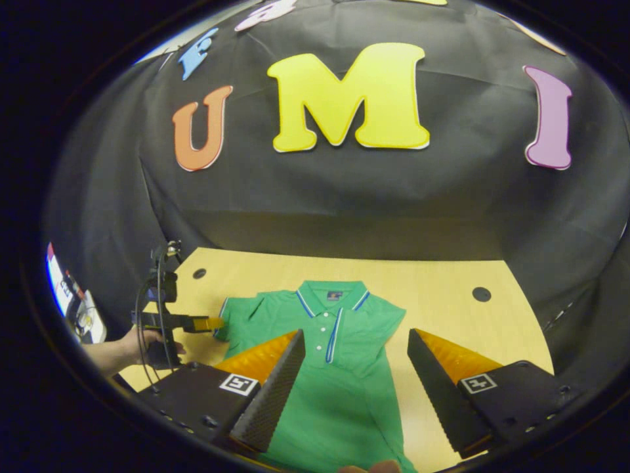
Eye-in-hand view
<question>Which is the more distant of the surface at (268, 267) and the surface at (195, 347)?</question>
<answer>surface at (268, 267)</answer>
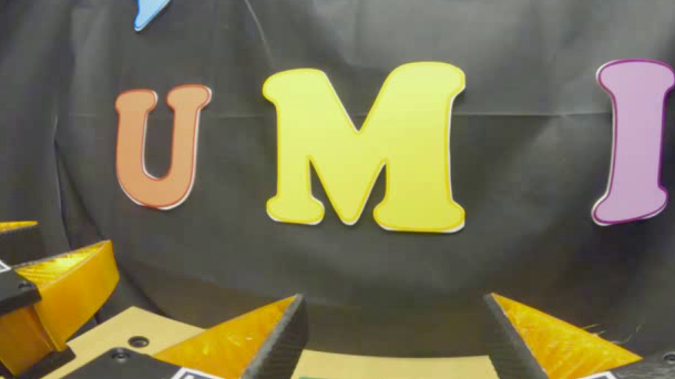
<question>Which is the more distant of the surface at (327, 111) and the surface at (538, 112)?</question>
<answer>surface at (327, 111)</answer>
